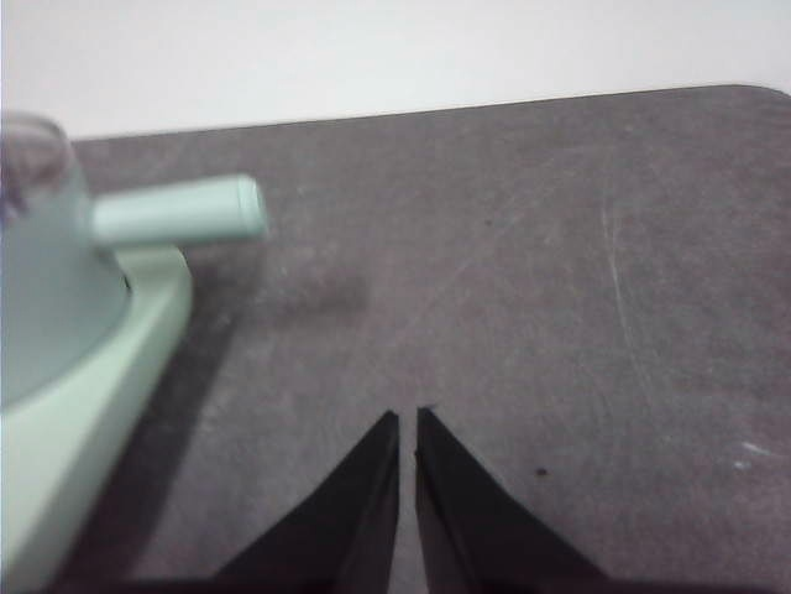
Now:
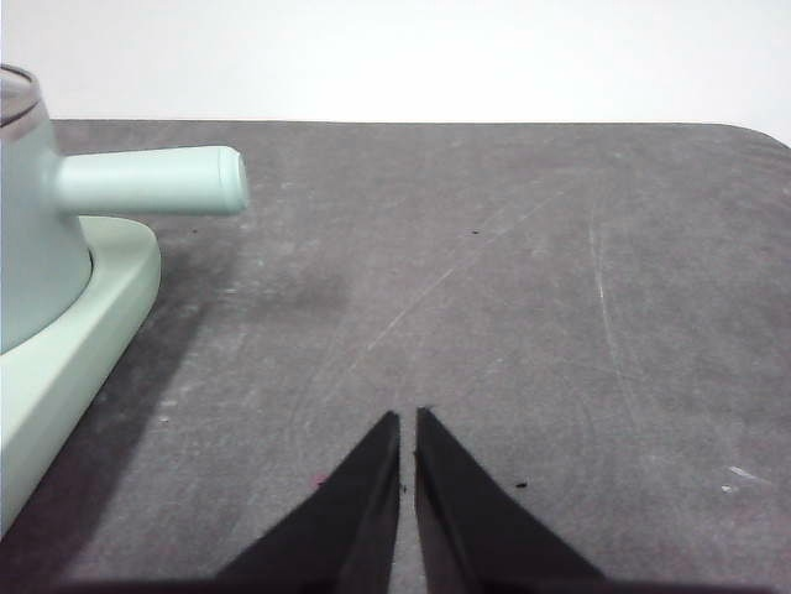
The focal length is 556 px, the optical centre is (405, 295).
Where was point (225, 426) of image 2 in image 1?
[263, 431]
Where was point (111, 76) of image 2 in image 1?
[127, 91]
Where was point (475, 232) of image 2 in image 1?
[488, 222]
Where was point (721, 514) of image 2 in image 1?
[733, 489]
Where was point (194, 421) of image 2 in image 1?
[234, 428]
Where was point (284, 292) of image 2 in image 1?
[308, 297]
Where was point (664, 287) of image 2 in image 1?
[677, 266]
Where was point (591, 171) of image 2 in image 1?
[602, 148]
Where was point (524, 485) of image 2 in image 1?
[545, 472]
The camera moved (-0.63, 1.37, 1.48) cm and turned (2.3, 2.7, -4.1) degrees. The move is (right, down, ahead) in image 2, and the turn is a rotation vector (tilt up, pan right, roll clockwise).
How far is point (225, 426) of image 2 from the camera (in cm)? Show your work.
Same point in image 1: (263, 431)
Lens distortion: small
Without the rotation = (263, 431) rotated by (-2.3, -2.7, 4.1) degrees = (223, 445)
Disparity in y = 445 - 426 = 19 px
Pixels from centre = 445 - 295 = 150 px
Depth = (focal length * move down - pixels from centre * move ahead) / disparity = (556 * 1.37 - 150 * 1.48) / 19 = (761.72 - 222) / 19 = 539.72 / 19 = 28.4 cm
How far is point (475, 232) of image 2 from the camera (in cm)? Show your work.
Same point in image 1: (488, 222)
Lens distortion: small
Without the rotation = (488, 222) rotated by (-2.3, -2.7, 4.1) degrees = (465, 250)
Disparity in y = 250 - 232 = 18 px
Pixels from centre = 250 - 295 = -45 px
Depth = (focal length * move down - pixels from centre * move ahead) / disparity = (556 * 1.37 - (-45) * 1.48) / 18 = (761.72 - (-66.6)) / 18 = 828.32 / 18 = 46.0 cm
